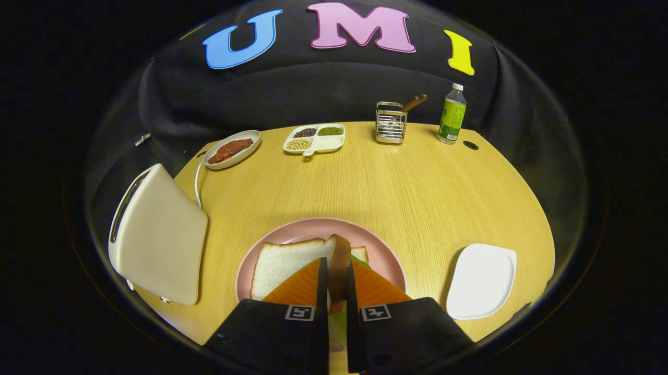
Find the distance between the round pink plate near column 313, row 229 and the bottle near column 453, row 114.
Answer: 448 mm.
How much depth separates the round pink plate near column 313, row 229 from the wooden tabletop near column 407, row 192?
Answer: 57 mm.
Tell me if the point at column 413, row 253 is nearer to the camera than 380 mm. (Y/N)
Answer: Y.
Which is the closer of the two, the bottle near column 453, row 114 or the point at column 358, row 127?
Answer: The bottle near column 453, row 114.
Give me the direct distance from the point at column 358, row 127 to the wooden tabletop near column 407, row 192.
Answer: 311 mm.
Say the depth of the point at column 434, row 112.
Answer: 510 mm.
